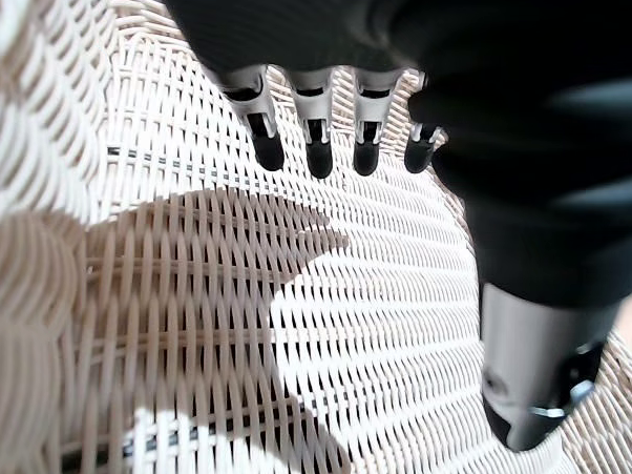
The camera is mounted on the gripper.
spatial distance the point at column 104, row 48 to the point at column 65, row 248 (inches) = 4
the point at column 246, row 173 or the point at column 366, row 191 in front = point at column 246, row 173
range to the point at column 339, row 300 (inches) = 7
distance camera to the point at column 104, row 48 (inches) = 5
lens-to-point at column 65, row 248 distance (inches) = 4
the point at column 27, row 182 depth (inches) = 3
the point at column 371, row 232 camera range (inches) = 9
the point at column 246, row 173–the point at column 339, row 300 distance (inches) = 3
